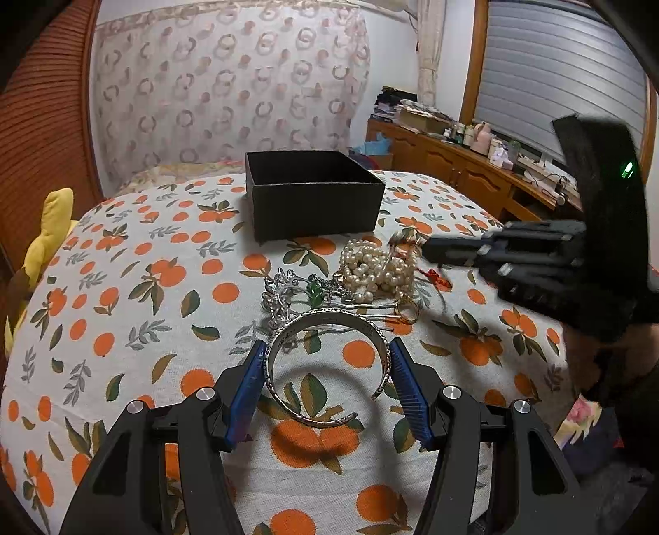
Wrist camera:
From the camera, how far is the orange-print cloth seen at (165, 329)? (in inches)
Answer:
Approx. 5.8 inches.
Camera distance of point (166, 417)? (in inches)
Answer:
Approx. 2.5 inches.
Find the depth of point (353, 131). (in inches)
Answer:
Approx. 81.7 inches.
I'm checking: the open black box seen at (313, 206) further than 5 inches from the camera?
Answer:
Yes.
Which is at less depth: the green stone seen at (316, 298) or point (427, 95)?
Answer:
The green stone seen at (316, 298).
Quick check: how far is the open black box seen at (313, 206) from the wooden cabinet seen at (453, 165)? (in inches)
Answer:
Approx. 61.0 inches.
